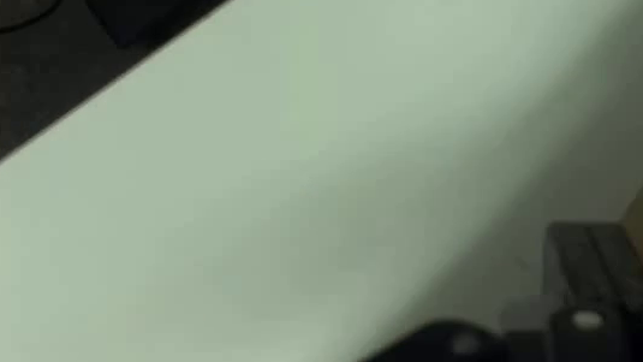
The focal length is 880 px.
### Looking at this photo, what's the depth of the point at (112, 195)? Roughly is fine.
Looks like 26 centimetres.

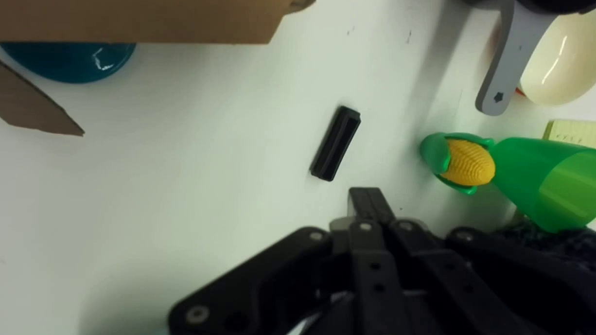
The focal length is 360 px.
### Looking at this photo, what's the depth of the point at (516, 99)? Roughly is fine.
Looks like 35 centimetres.

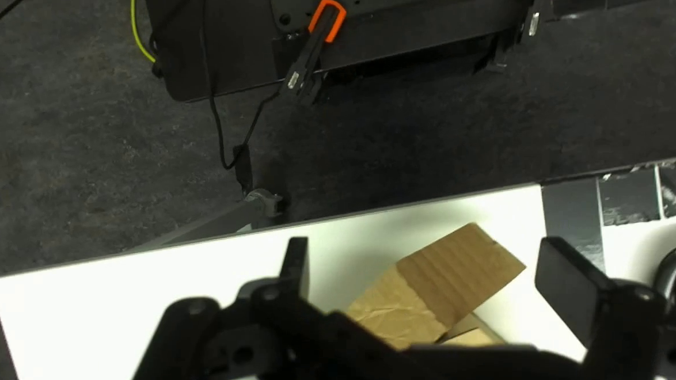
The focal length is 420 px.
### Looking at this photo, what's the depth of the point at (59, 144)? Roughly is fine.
Looks like 131 centimetres.

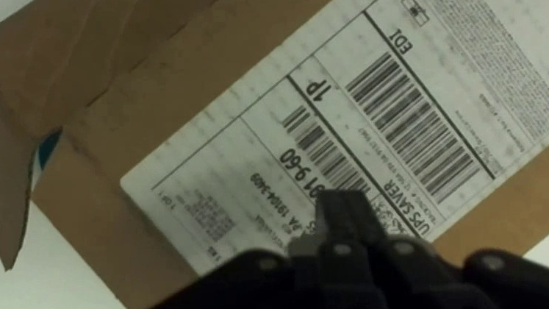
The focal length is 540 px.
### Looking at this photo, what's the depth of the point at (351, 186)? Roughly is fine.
Looks like 20 centimetres.

